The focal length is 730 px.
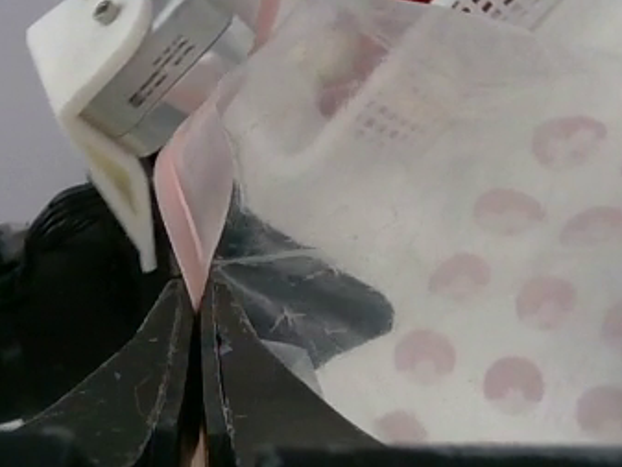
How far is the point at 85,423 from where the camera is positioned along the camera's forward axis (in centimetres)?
7.6

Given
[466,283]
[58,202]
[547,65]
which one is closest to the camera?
[58,202]

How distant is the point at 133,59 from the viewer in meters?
0.151

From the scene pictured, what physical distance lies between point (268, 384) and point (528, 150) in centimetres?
38.4

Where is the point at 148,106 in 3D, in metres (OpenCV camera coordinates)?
(-0.037, -0.029, 0.162)

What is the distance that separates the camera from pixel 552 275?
1.357ft

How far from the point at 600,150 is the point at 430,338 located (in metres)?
0.142

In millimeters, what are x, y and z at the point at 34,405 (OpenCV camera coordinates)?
(-77, 48, 195)

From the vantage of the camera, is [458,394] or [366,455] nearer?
[366,455]

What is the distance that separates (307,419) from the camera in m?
0.082

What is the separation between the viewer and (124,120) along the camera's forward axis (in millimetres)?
160

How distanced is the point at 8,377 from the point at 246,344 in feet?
0.364

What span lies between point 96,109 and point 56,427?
9.5cm

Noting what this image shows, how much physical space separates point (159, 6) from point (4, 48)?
0.654 meters

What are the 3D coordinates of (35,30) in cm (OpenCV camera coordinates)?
(-6.9, -5.1, 17.3)

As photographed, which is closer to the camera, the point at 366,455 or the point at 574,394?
the point at 366,455

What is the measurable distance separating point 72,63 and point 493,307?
317 millimetres

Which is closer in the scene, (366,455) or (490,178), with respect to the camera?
(366,455)

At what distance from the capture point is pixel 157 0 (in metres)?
0.154

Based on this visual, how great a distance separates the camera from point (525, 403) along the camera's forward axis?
0.395 m

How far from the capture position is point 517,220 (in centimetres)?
43.3

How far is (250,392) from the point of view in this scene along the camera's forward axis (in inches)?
3.55

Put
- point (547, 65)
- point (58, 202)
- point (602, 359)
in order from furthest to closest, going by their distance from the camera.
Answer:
point (547, 65), point (602, 359), point (58, 202)
